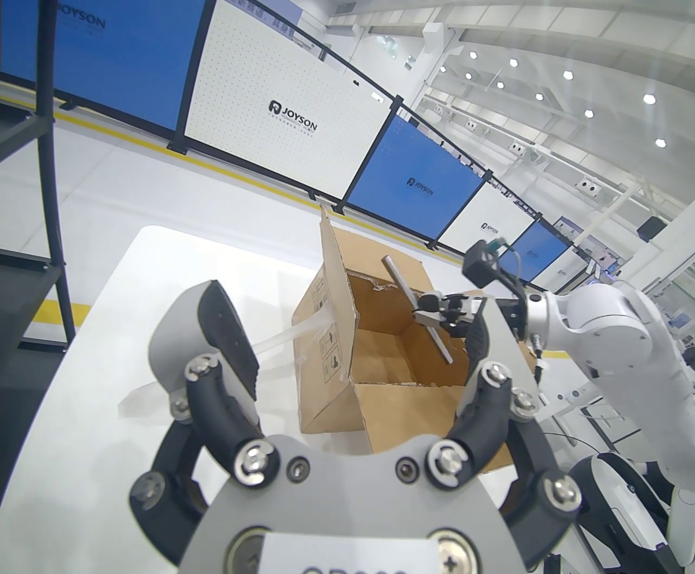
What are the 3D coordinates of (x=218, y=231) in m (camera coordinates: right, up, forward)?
(-0.856, 0.358, 1.616)

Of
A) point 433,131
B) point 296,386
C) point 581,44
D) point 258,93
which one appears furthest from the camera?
point 581,44

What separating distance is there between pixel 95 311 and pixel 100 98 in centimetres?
231.4

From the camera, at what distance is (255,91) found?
6.154ft

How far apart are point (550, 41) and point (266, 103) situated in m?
8.145

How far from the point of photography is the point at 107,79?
157.4 centimetres

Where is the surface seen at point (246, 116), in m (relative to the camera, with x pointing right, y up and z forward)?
(-0.837, 1.344, 1.972)

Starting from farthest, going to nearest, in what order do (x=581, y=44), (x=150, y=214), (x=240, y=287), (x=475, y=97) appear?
(x=475, y=97) > (x=581, y=44) > (x=150, y=214) > (x=240, y=287)

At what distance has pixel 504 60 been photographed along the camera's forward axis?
647.5 cm

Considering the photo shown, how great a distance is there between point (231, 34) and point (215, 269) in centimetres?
202.1

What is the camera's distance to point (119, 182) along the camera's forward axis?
1453mm

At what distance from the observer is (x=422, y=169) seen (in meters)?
2.698

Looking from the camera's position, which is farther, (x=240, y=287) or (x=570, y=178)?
(x=570, y=178)

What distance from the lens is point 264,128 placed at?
206.9 cm

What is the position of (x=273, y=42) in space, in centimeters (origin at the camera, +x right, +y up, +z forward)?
(-56.0, 169.8, 170.1)

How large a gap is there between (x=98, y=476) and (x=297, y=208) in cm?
229.8

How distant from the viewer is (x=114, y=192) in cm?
138.1

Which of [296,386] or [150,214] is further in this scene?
[150,214]

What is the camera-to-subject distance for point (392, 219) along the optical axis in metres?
3.043

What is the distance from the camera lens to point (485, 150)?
6.823 m

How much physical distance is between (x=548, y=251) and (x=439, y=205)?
8.024 ft

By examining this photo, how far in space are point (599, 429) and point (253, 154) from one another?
402.5 cm

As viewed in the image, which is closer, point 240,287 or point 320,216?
point 240,287
